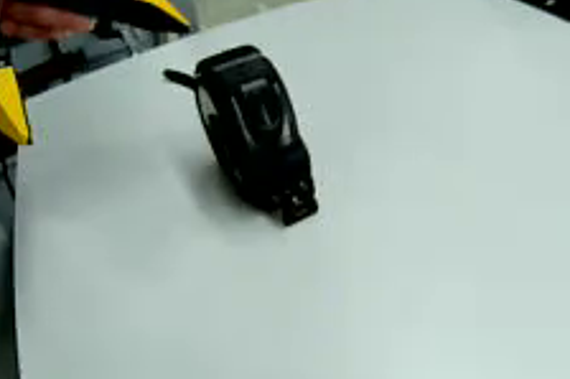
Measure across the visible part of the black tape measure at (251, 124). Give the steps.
Real size: about 11.3 cm
Edges: (211, 57), (306, 214)
Size in pixels = sqrt((306 - 211)^2 + (214 - 57)^2) = 184 px
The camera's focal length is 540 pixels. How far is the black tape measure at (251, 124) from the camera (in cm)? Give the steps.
Depth = focal length * real size / size in pixels = 540 * 11.3 / 184 = 33.2 cm
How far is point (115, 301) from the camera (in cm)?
27.3
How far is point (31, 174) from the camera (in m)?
0.395
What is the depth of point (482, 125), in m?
0.379
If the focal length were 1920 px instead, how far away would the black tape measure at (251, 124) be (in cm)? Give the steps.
Depth = focal length * real size / size in pixels = 1920 * 11.3 / 184 = 117.9 cm
